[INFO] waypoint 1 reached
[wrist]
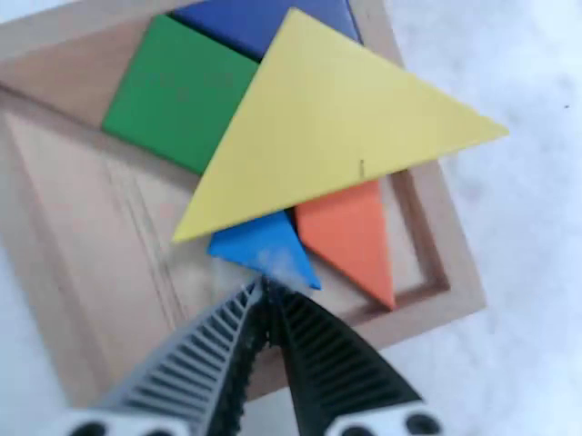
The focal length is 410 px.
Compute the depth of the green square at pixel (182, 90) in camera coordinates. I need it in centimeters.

10.4 centimeters.

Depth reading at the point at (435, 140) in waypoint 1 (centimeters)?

9.7 centimeters.

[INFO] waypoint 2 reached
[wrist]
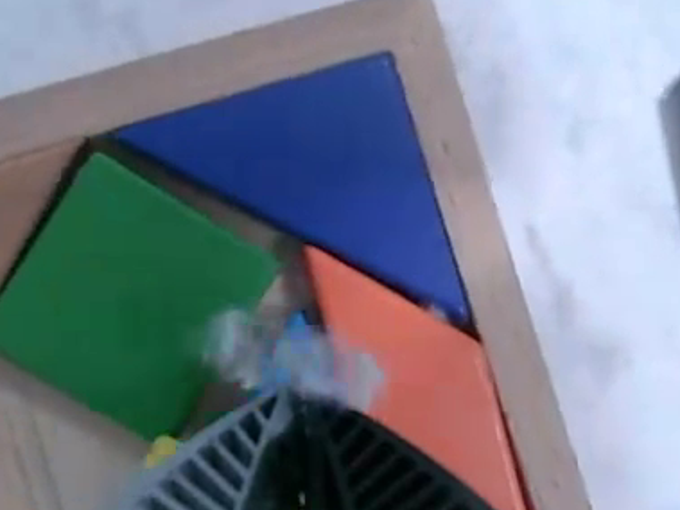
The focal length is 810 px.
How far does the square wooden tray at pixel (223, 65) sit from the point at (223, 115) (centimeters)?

0.8 centimeters.

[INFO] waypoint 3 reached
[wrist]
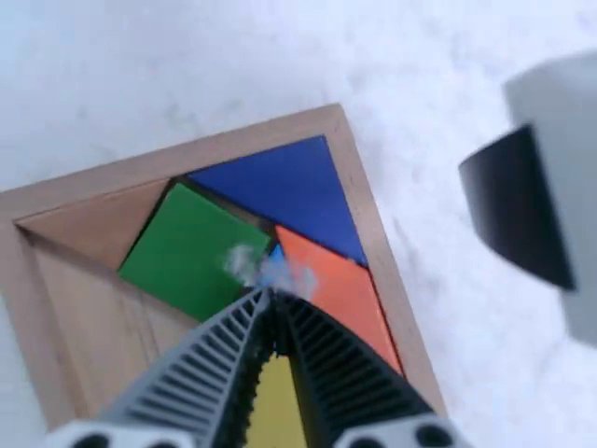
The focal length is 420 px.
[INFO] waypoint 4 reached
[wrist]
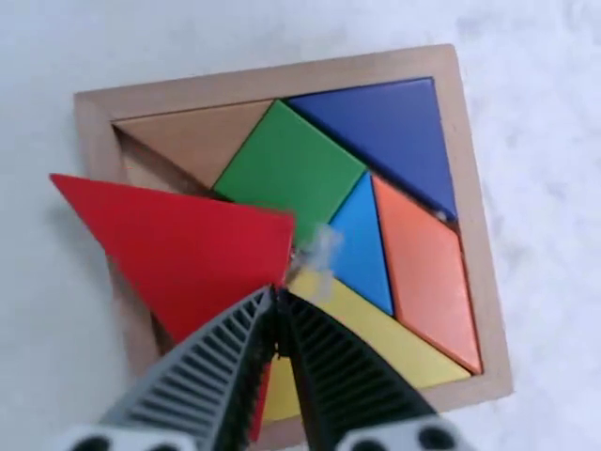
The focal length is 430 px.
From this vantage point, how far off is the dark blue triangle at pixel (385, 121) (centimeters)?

12.3 centimeters.

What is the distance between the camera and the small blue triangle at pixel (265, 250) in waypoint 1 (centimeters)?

10.9 centimeters.

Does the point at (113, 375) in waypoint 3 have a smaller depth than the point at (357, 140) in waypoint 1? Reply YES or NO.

NO.

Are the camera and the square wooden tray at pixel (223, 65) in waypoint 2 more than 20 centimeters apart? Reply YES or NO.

NO.

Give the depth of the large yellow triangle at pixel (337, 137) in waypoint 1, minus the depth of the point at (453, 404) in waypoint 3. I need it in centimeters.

-4.2 centimeters.

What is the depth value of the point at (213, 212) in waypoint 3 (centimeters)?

12.5 centimeters.

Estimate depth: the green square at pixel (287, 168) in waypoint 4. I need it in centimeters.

12.2 centimeters.

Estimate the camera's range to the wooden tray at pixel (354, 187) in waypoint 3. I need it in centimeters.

13.3 centimeters.

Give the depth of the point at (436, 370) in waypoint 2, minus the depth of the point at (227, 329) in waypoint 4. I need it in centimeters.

2.3 centimeters.

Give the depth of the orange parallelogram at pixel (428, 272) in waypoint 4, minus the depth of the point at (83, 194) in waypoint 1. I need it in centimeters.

2.3 centimeters.

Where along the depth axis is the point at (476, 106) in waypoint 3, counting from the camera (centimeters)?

13.8 centimeters.

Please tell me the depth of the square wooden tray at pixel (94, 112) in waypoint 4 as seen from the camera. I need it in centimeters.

11.6 centimeters.

